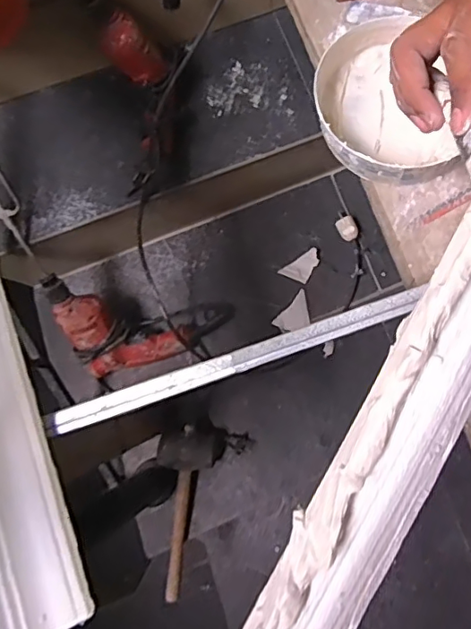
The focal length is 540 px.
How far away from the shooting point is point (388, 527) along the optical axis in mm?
305

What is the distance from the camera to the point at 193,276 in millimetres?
1088

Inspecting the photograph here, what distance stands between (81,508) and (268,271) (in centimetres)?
54.4

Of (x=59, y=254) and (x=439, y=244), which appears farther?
(x=59, y=254)

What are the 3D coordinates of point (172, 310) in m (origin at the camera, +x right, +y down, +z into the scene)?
(-0.110, -0.021, 1.079)

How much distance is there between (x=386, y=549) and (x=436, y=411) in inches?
3.19

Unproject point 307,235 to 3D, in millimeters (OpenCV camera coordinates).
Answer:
(142, -159, 1053)

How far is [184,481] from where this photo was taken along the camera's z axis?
1.260 metres

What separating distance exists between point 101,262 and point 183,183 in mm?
309

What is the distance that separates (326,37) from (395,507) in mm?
503

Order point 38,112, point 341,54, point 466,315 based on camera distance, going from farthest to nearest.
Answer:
point 38,112 > point 341,54 > point 466,315

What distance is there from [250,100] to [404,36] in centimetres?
62.7

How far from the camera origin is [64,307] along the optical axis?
0.992 m

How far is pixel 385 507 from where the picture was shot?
298mm

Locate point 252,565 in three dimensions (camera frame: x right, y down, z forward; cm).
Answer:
(6.2, 54.8, 146.3)

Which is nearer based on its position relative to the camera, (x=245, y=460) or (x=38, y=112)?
(x=38, y=112)

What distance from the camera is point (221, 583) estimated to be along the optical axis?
65.95 inches

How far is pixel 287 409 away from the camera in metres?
1.272

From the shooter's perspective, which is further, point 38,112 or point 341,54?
point 38,112

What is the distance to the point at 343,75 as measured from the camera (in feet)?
1.831

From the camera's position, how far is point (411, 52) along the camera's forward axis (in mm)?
289

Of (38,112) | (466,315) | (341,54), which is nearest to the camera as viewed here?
(466,315)

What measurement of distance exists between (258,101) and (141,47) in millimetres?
210
